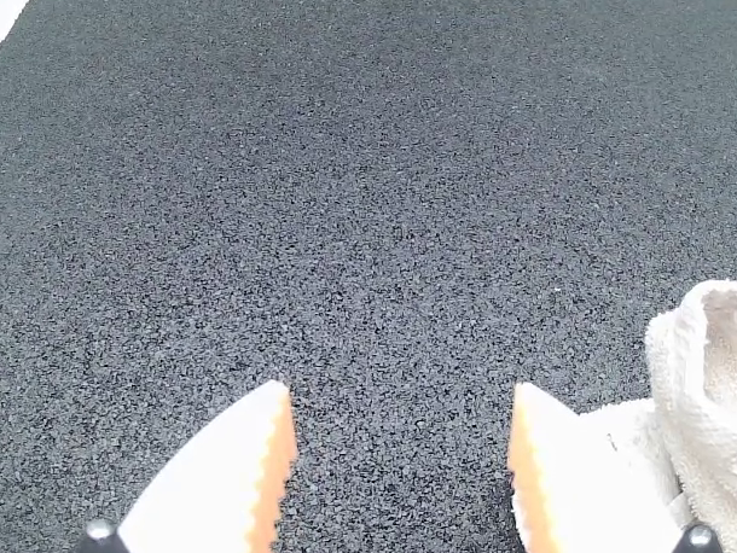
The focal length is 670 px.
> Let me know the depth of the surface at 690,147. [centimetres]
32.9cm
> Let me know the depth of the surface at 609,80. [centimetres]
36.1cm
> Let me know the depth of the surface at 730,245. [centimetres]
28.5cm
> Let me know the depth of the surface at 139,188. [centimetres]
29.0cm
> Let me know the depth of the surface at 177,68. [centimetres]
34.8cm
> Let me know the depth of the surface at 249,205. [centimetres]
28.5cm
